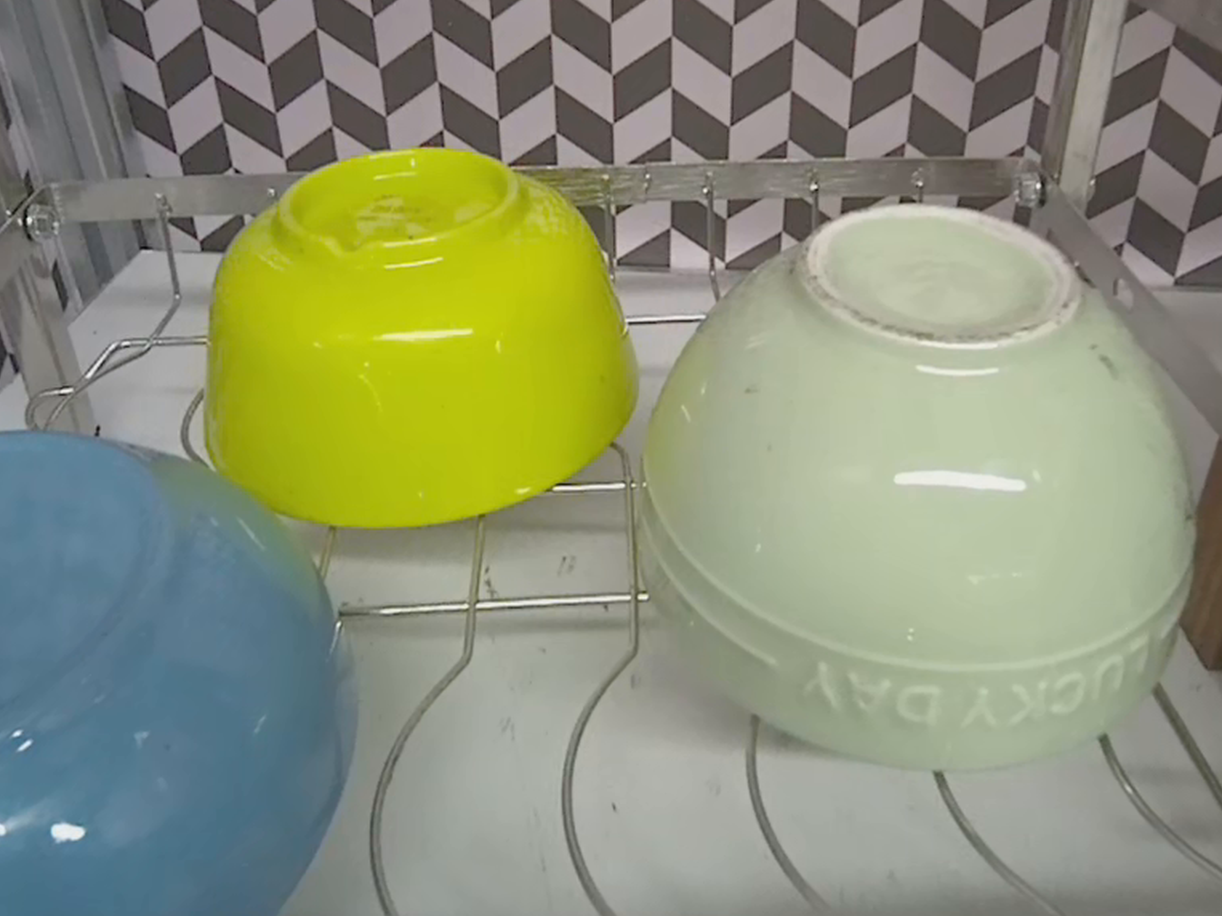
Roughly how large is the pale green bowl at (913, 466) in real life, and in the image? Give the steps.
Real span ≈ 10.6 cm
Opposite edges: (909, 767), (930, 206)
Apparent span = √((930 − 909)² + (767 − 206)²) = 561 px
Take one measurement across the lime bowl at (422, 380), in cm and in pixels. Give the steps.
Real span ≈ 11.5 cm
Opposite edges: (209, 338), (627, 338)
Apparent span = 627 − 209 = 418 px
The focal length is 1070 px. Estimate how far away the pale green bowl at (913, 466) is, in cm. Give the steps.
Distance from the camera = focal length × real span ÷ apparent span = 1070 × 10.6 ÷ 561 = 20.2 cm
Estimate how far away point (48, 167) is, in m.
0.45
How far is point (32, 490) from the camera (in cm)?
20.7
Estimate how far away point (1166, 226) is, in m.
0.48
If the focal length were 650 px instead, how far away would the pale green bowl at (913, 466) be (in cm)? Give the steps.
Distance from the camera = focal length × real span ÷ apparent span = 650 × 10.6 ÷ 561 = 12.3 cm
